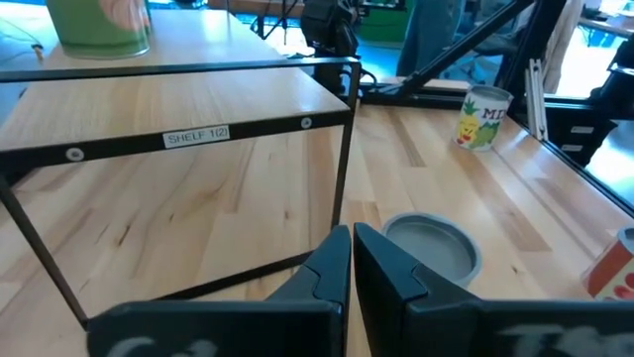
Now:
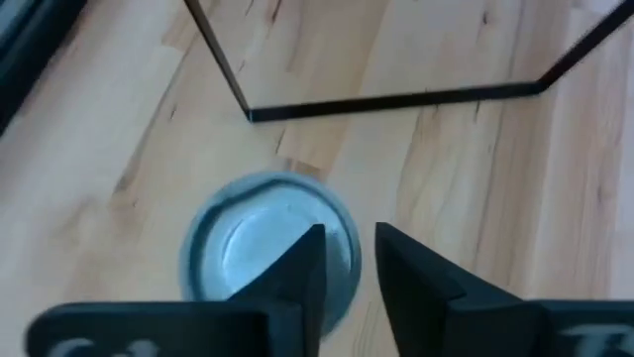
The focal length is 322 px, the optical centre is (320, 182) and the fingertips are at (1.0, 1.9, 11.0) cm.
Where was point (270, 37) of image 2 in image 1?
[116, 257]
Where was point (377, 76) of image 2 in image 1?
[212, 267]
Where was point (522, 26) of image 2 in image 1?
[312, 216]
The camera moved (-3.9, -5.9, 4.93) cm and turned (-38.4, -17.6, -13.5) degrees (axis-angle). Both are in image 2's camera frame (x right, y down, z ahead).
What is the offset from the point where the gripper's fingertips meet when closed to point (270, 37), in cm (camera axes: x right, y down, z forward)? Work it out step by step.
Match in image 1: (116, 257)
Lens distortion: small
With the camera's turn undone = (116, 257) rotated by (38.4, 17.6, 13.5) degrees = (237, -5)
Disparity in y = -5 - 37 = -42 px
Pixels from centre = -5 - 182 = -187 px
Depth = (focal length * move down - pixels from centre * move ahead) / disparity = (322 * (-5.9) - (-187) * 4.93) / (-42) = (-1899.8 - (-921.91)) / (-42) = -977.89 / (-42) = 23.3 cm
Right of the camera = (x - centre x) * depth / focal length = (270 - 320) * 23.3 / 322 = -3.6 cm
Down from the camera = (y - centre y) * depth / focal length = (37 - 182) * 23.3 / 322 = -10.5 cm
Offset = (right, down, depth) - fingertips = (-3.6, -10.5, 23.3) - (1.0, 1.9, 11.0) = (-4.6, -12.4, 12.3) cm
Would the fingertips close on that exact spot? no
